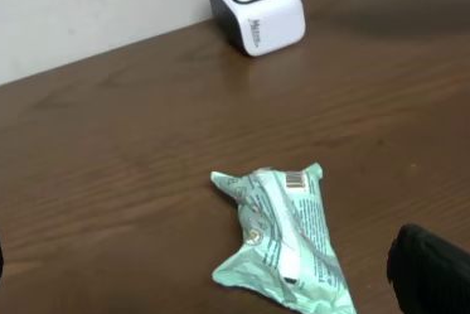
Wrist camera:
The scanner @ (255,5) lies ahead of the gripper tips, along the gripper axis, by 16.1 inches.
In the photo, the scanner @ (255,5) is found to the right of the gripper.
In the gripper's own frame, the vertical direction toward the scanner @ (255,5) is down.
